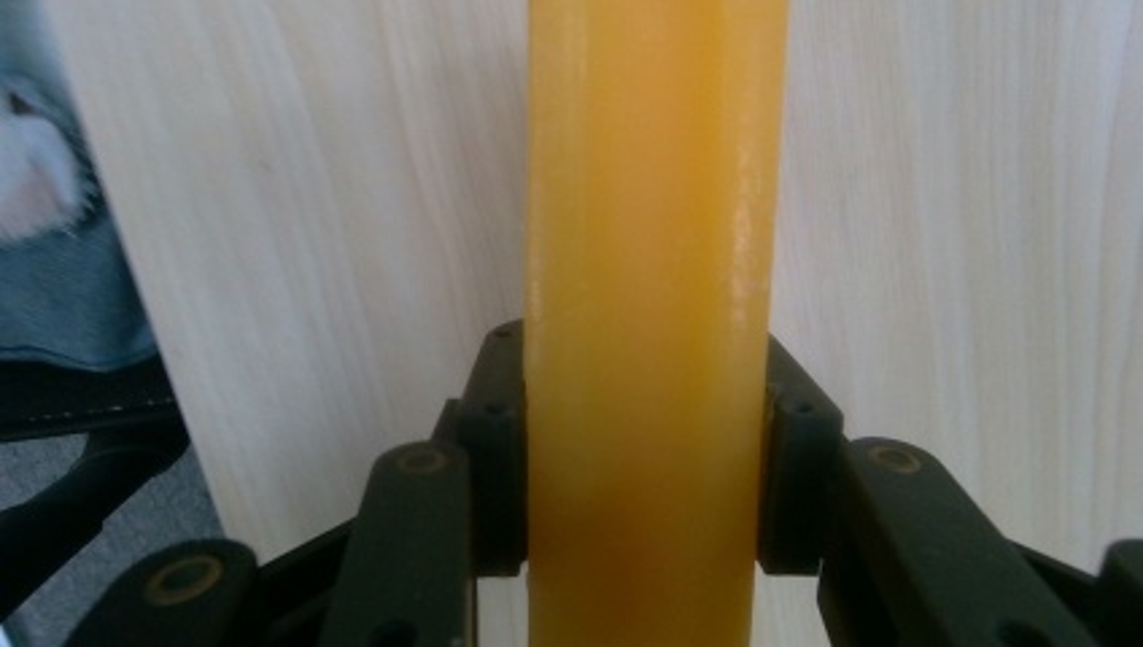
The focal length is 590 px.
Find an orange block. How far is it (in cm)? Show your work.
Position in the image: (653, 270)
Endpoints: (527, 321), (767, 325)
Size in the image = √((767 − 527)² + (325 − 321)²) = 240 px
Physical size ≈ 3.1 cm
Depth = focal length × physical size / size in the image = 590 × 3.1 / 240 = 7.6 cm
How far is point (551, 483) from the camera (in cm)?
7.7
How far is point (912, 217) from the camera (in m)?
0.153
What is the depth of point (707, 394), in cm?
7.3
